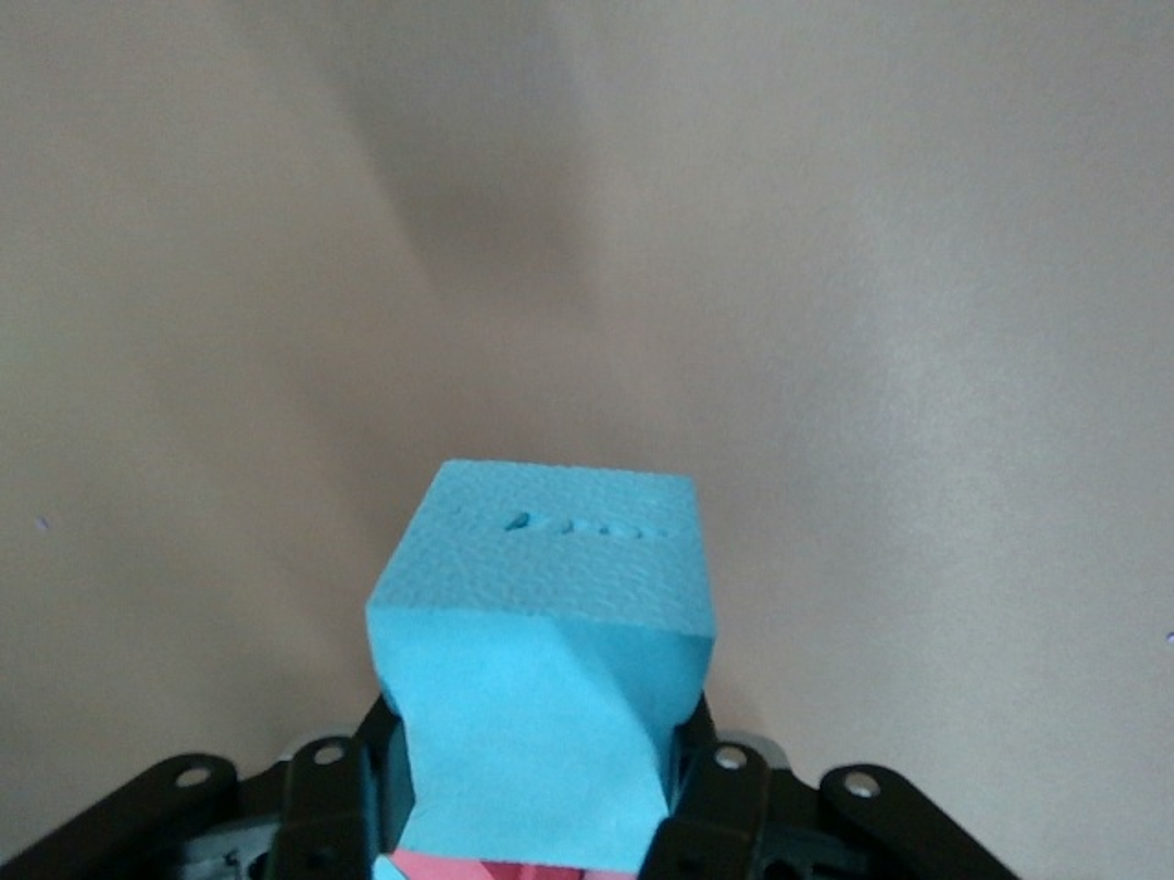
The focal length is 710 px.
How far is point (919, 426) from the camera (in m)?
0.284
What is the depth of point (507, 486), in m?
0.154
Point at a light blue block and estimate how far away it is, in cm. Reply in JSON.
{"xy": [540, 613], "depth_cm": 11.6}
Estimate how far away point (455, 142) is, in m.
0.257
